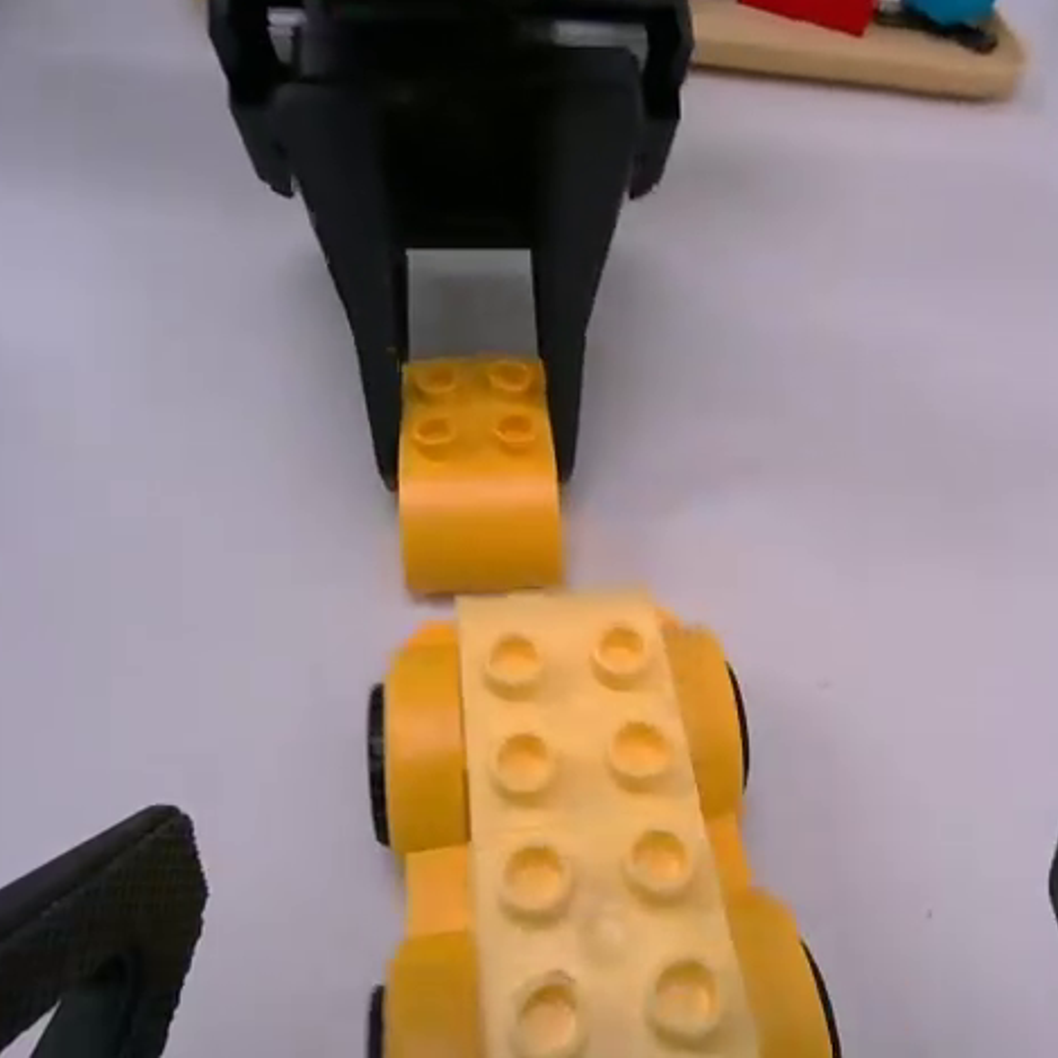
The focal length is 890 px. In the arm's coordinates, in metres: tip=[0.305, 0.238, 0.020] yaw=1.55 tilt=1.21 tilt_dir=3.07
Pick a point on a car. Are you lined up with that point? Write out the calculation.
Car: at (596, 880)
Where the gripper would land if lowered straight down: (606, 917)
Offset right in the image ≈ -0.001 m
Offset up in the image ≈ 0.005 m
Image right, in the arm's axes = (cos(yaw), sin(yaw)) = (cos(1.55), sin(1.55)) = (0.021, 1.000)
Image up, in the arm's axes = (-sin(yaw), cos(yaw)) = (-1.000, 0.021)
Move = offset right × image right + offset up × image up = -0.001 × (0.021, 1.000) + 0.005 × (-1.000, 0.021) = (-0.005, -0.001) m
Target = tip + move = (0.305, 0.238) + (-0.005, -0.001) = (0.300, 0.237) m
Length of the move = √((-0.005)² + (-0.001)²) = 0.005 m
Lined up (within 0.02 m)? 0.005 < 0.02, so yes
